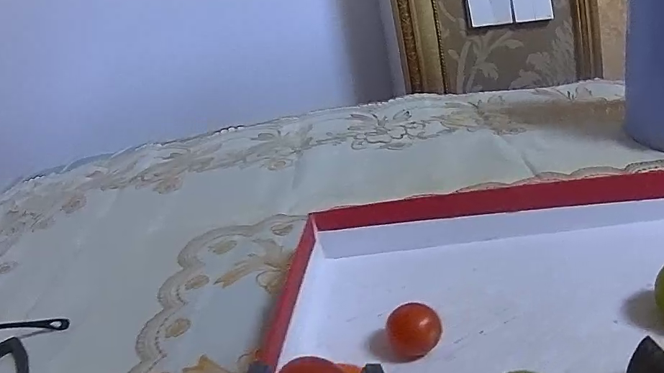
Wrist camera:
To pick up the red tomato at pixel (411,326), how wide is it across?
2.7 cm
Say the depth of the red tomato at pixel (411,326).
25.5 cm
